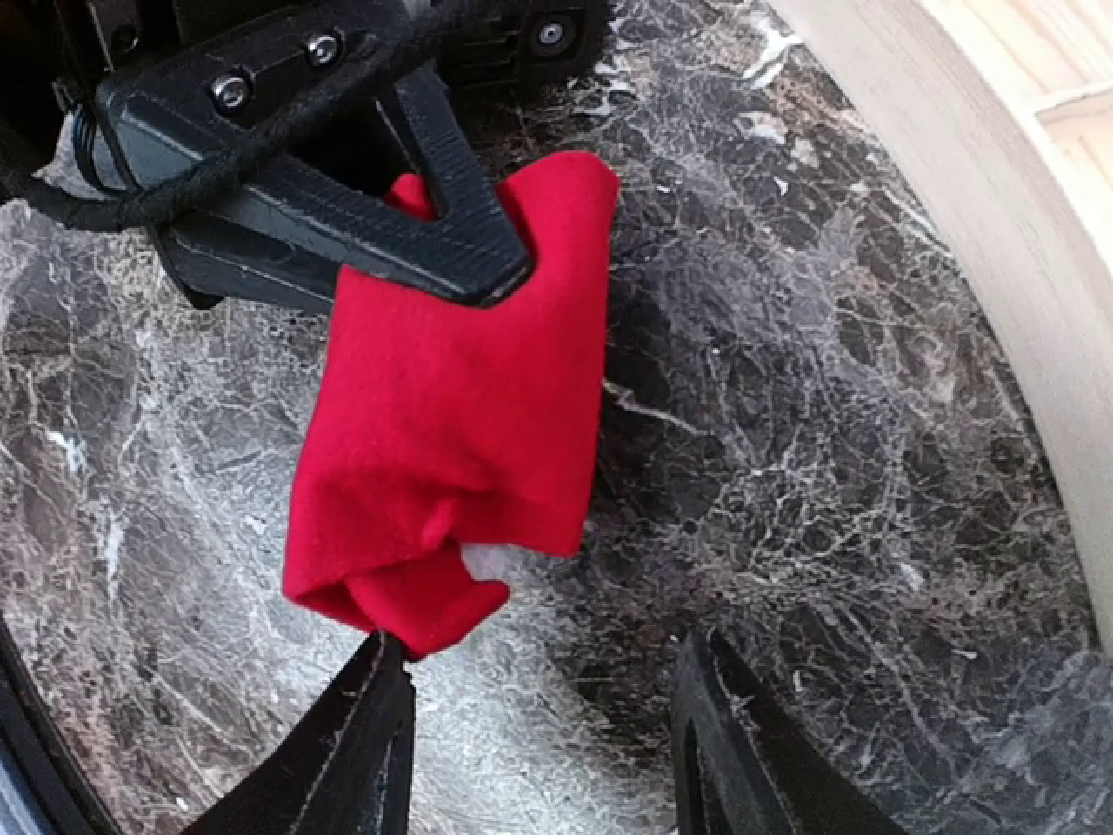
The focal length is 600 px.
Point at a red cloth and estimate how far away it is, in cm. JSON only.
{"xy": [454, 430], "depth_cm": 9.0}
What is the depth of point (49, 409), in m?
0.183
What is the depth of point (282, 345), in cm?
16.9
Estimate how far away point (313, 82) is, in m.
0.100
